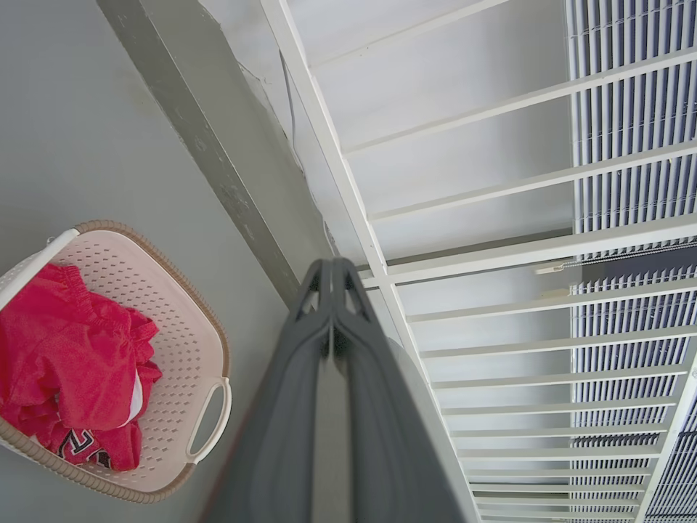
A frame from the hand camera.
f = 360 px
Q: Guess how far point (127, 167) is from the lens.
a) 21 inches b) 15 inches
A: a
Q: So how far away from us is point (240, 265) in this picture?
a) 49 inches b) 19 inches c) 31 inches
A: c
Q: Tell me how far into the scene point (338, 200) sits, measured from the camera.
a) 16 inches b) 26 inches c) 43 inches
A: c
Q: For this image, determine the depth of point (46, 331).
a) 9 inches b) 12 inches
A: b
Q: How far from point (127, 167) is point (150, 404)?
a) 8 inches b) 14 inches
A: b
